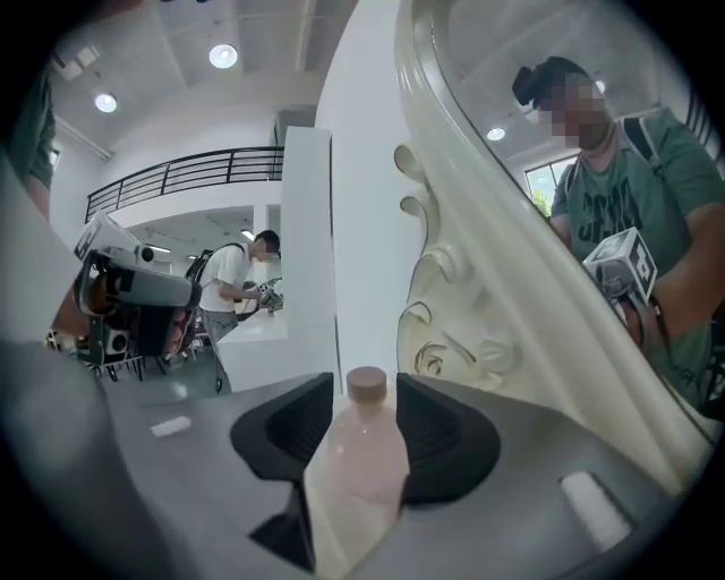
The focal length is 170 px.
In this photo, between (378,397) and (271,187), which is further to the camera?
(271,187)

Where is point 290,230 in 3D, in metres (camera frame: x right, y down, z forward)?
(-0.336, -0.267, 0.731)

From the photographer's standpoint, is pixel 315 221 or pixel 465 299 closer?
pixel 465 299

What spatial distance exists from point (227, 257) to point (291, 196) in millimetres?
586

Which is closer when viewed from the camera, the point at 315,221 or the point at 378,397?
the point at 378,397

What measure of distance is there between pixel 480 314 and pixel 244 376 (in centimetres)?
96.7

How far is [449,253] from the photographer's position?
0.12 meters

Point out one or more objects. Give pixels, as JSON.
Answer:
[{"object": "pale pink bottle", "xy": [365, 453]}]

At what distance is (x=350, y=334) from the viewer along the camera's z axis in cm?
66.6

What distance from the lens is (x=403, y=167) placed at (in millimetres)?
158

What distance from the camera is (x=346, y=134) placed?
20.47 inches

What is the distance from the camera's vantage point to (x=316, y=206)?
76.5 cm

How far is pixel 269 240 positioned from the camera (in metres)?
1.04

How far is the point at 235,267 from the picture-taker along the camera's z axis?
0.92 metres

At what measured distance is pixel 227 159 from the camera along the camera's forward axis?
2.11 meters

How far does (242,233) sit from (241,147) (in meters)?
1.83

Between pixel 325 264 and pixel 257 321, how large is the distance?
656mm

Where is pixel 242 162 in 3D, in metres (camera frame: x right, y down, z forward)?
(-2.111, -2.209, 2.225)
